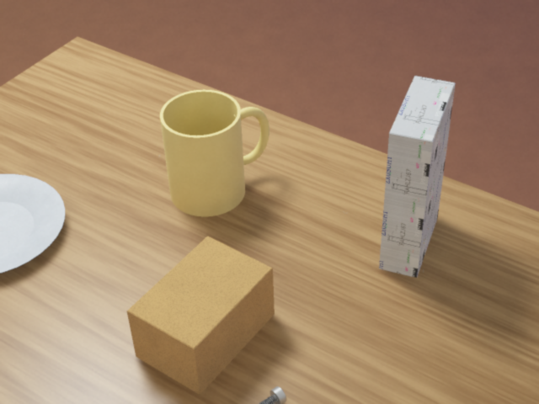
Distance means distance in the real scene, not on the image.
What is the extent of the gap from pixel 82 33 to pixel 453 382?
2083 millimetres

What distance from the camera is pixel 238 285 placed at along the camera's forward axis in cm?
80.2

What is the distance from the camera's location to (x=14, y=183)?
997 millimetres

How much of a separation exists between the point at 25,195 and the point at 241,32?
1717mm

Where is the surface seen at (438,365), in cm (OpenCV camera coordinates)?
(15.1, 14.7, 81.0)

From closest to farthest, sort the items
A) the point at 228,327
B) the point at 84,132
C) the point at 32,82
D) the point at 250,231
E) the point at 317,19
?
the point at 228,327 < the point at 250,231 < the point at 84,132 < the point at 32,82 < the point at 317,19

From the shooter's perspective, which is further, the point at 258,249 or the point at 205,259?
the point at 258,249

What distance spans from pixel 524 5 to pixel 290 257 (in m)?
2.02

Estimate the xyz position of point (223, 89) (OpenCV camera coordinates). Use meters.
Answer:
(-0.122, -0.299, 2.407)

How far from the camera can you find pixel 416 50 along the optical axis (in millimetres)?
2523

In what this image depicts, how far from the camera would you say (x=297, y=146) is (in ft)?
3.45

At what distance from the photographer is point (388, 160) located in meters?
0.81

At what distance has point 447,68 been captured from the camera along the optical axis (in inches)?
96.57

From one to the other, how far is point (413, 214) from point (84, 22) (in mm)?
2047

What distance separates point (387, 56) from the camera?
2504 millimetres

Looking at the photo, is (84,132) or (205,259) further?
(84,132)

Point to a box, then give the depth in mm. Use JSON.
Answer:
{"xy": [415, 174], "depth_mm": 807}

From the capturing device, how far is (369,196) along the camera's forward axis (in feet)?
3.23
